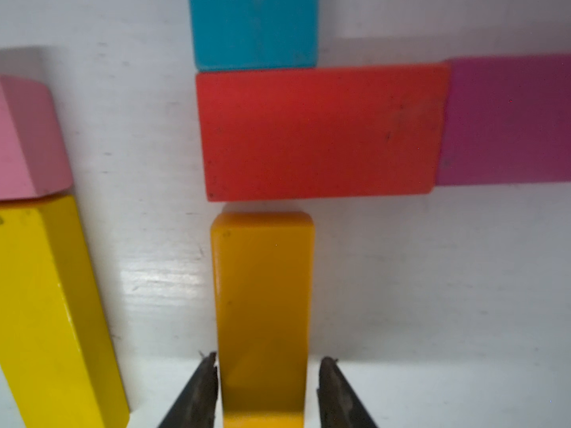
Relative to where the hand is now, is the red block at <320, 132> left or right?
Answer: Right for the red block at <320, 132>.
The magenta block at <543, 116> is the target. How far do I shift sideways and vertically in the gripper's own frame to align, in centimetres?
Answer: Move the gripper 6.8 cm right and 8.0 cm up.
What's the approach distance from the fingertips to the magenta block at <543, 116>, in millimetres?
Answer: 6 mm or so.
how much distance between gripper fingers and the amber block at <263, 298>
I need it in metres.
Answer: That's about 0.034 m.
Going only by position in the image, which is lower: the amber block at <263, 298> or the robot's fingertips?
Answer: The robot's fingertips are lower in the image.
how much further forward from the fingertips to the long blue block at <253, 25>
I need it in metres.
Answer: 0.009 m.
